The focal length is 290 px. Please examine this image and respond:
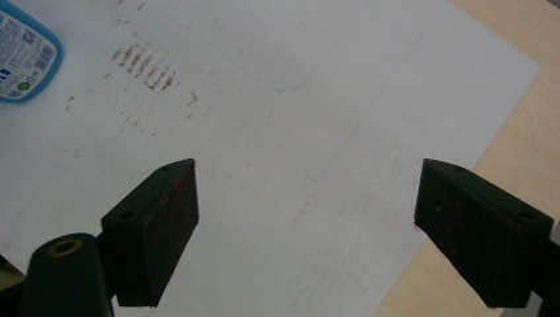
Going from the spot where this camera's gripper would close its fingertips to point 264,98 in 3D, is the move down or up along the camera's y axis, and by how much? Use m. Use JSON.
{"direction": "up", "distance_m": 0.079}

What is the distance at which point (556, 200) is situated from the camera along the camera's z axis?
0.33 meters

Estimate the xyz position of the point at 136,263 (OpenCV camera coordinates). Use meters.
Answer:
(-0.033, 0.024, 0.065)

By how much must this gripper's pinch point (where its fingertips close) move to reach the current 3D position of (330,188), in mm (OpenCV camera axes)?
(50, 28, 218)

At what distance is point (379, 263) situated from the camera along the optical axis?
1.046 ft

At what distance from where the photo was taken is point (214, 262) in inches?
12.58

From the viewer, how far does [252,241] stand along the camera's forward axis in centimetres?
32.2

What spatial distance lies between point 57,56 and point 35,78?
36mm

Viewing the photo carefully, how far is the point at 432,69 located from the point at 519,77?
0.11 m

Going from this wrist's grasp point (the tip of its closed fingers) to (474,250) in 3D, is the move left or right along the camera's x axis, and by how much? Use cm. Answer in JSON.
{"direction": "right", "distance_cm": 4.1}

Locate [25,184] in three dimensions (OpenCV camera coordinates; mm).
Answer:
(-295, 30, 332)

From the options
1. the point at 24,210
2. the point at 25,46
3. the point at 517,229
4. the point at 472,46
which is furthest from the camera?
the point at 472,46

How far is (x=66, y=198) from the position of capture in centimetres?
33.0

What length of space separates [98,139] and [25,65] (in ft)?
0.34

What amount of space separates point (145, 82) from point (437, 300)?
41.9 cm

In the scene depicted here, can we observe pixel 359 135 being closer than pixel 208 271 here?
No

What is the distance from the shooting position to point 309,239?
322 mm

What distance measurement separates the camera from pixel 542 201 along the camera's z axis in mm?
329

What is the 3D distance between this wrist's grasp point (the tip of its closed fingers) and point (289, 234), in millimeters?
225

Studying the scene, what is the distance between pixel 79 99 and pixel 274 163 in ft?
0.81

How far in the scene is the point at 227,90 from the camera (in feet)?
1.14

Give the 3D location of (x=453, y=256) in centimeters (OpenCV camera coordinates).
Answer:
(4.9, 2.8, 8.0)

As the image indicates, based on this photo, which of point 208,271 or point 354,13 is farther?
point 354,13

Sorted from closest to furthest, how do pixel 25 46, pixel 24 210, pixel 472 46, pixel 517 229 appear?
1. pixel 517 229
2. pixel 25 46
3. pixel 24 210
4. pixel 472 46

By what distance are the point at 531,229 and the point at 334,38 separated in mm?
337

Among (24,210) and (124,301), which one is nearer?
(124,301)

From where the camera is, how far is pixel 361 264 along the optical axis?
31.9cm
